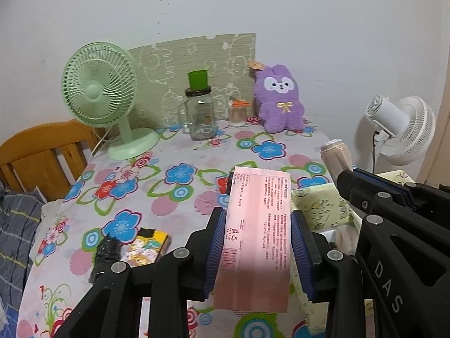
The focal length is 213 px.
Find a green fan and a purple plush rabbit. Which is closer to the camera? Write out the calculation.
Green fan: pixel (99, 90), depth ≈ 36.1 cm
Purple plush rabbit: pixel (280, 99), depth ≈ 58.5 cm
Compare the depths: 36.1 < 58.5
Closer to the camera: green fan
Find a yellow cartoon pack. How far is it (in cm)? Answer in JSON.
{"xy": [143, 249], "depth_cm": 25.1}
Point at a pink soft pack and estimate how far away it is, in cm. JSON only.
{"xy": [258, 236], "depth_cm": 11.2}
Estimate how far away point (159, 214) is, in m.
0.343
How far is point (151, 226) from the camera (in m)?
0.318
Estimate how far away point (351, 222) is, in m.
0.281
